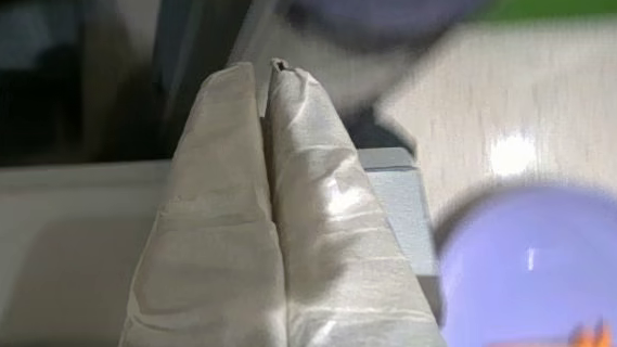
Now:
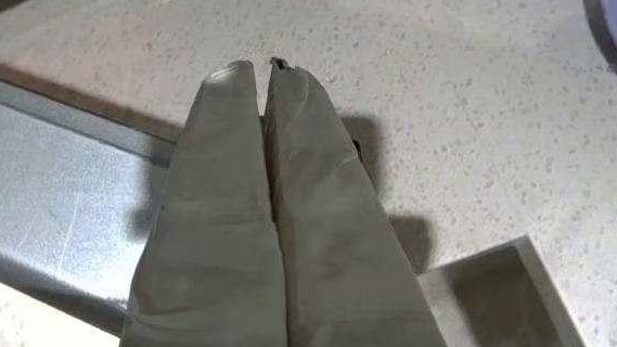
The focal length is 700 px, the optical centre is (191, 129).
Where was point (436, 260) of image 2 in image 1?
out of view
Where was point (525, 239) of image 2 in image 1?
out of view
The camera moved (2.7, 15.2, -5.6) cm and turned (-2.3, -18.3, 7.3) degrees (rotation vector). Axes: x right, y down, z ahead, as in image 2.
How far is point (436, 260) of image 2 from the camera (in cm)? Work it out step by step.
Same point in image 1: out of view, so can't triangulate
Depth ≈ 37.6 cm
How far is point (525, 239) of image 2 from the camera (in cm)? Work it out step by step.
Same point in image 1: out of view, so can't triangulate
Depth ≈ 37.0 cm
